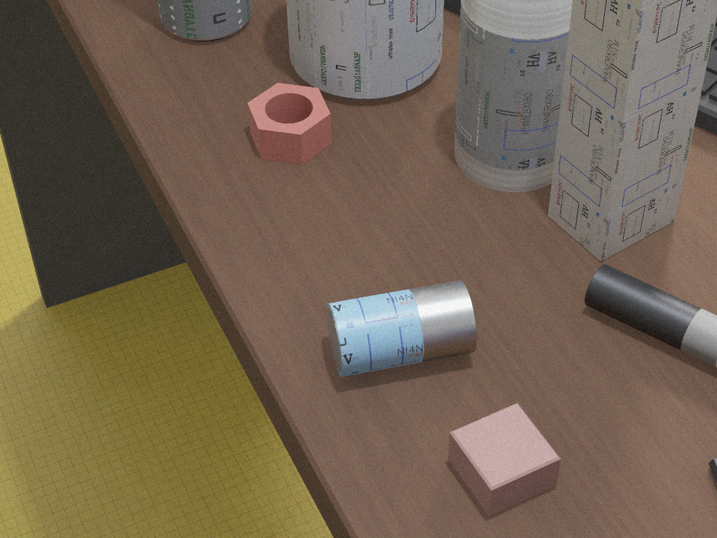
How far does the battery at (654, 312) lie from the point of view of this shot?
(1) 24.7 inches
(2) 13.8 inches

(1)

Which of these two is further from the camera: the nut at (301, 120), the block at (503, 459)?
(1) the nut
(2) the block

(1)

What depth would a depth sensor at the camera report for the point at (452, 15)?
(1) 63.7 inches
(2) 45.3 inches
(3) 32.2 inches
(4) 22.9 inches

(3)

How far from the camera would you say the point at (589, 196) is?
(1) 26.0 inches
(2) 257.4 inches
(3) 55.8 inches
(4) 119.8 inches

(1)

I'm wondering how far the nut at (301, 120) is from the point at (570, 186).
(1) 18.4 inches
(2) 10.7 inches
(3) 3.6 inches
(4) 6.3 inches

(4)

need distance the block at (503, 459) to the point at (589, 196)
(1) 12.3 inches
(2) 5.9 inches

(2)

